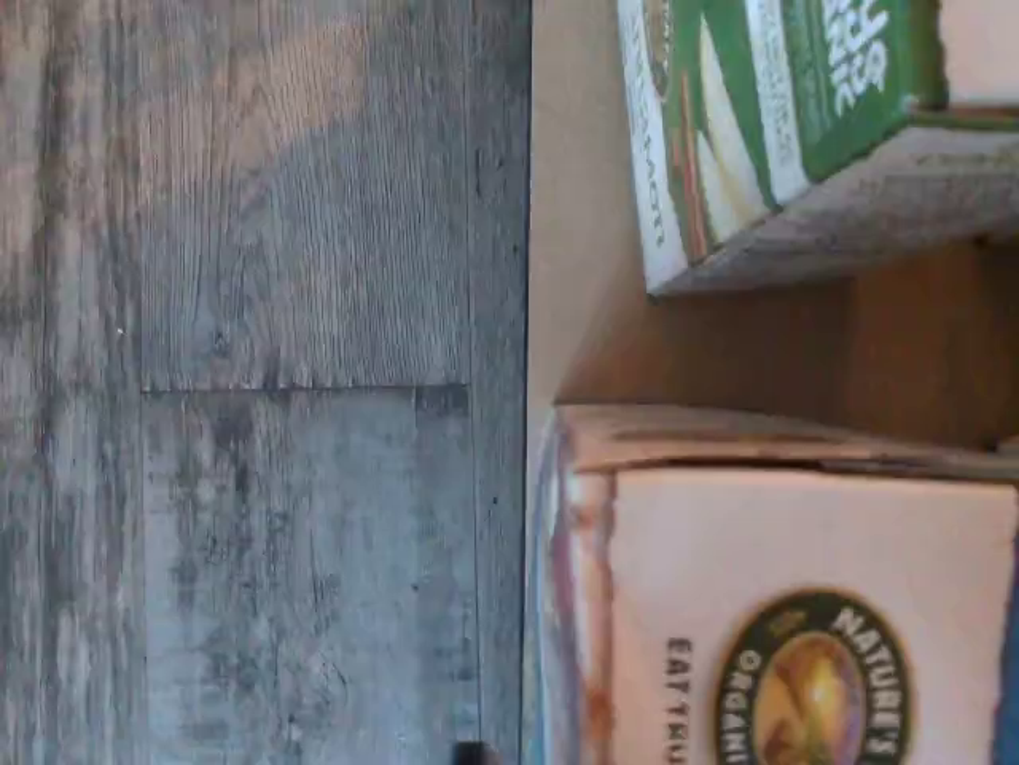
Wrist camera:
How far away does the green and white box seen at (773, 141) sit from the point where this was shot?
About 14.4 cm.

